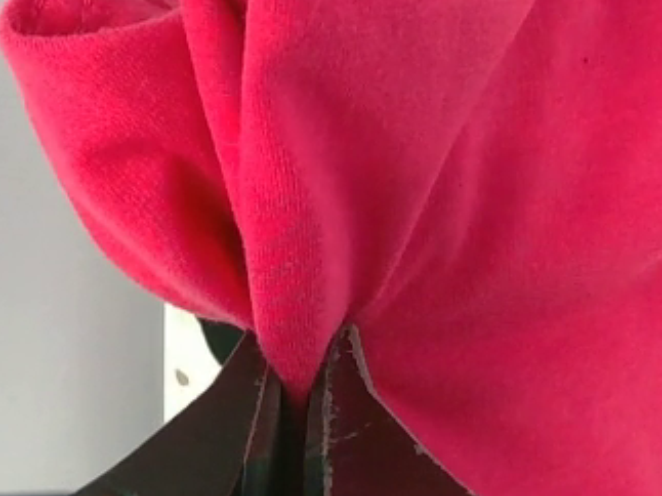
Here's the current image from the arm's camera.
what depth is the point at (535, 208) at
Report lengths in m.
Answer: 0.157 metres
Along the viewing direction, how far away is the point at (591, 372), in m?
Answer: 0.176 metres
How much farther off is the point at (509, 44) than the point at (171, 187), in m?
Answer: 0.026 metres
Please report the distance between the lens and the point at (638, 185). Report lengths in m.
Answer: 0.169 metres
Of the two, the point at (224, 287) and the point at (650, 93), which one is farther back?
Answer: the point at (650, 93)
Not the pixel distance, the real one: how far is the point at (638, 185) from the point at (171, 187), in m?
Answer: 0.103 metres
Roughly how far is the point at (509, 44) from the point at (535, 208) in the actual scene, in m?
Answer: 0.033 metres
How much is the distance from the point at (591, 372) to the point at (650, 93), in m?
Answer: 0.062 metres
